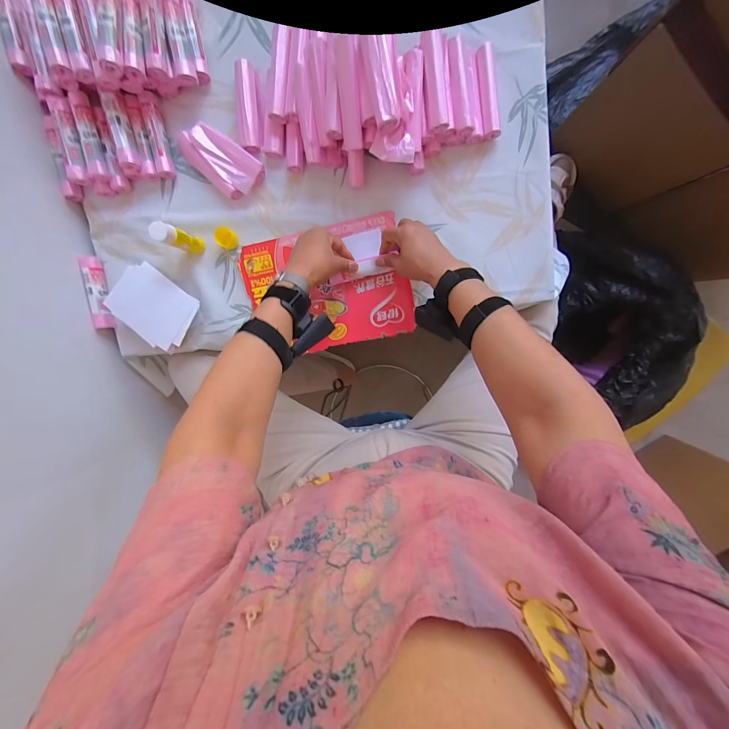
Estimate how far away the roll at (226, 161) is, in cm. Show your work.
Edges: (181, 131), (251, 192)
Real size ≈ 14.9 cm
Apparent size = √((251 - 181)² + (192 - 131)²) = 93 px
Focal length ≈ 330 px
Depth = focal length · real size / apparent size = 330 · 14.9 / 93 = 52.9 cm
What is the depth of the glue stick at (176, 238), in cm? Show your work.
Edges: (148, 227), (205, 248)
Real size ≈ 9.6 cm
Apparent size = √((205 - 148)² + (248 - 227)²) = 61 px
Depth = focal length · real size / apparent size = 330 · 9.6 / 61 = 51.9 cm
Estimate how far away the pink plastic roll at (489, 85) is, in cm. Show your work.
Edges: (483, 44), (492, 138)
Real size ≈ 14.6 cm
Apparent size = √((492 - 483)² + (138 - 44)²) = 94 px
Depth = focal length · real size / apparent size = 330 · 14.6 / 94 = 51.3 cm
